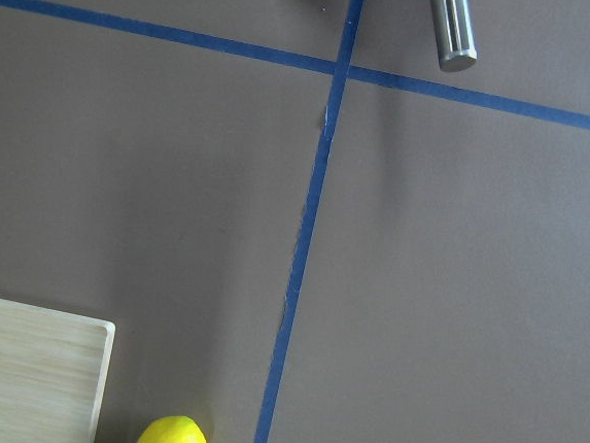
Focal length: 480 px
> Estimate depth: the spot at pixel (406, 417).
14.6 inches
> Depth estimate for the spot at pixel (368, 157), please.
14.5 inches
> I'd like the distance from the camera to the spot at pixel (45, 75).
14.4 inches
